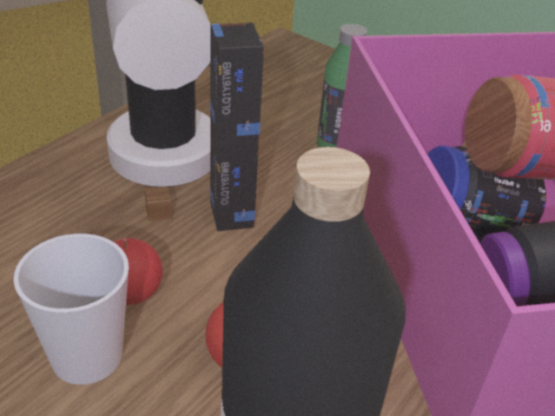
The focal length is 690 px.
What is the Euclidean distance between the block near x=158, y=203 and pixel x=415, y=212 in centimetres?
27.7
How much distance lies between the jar near x=546, y=129 and the box near x=234, y=122, point to point in centimetres?
26.9
What depth would a depth sensor at the camera report for the jar near x=546, y=129 in centimetres?
56.3
Estimate the distance that separates the bottle near x=310, y=328 and pixel x=102, y=70. Use centimetres.
190.6
Please determine how far apart pixel x=517, y=415 and pixel x=496, y=247 are. Use centimetres.
12.3
The box near x=234, y=122 and pixel x=496, y=247: which is further from the camera?
box near x=234, y=122
in the picture how much farther away pixel x=517, y=203 is than the bottle near x=310, y=328
Use centimetres.
34.3
pixel x=517, y=415 or the block near x=158, y=203 nearer to camera
pixel x=517, y=415
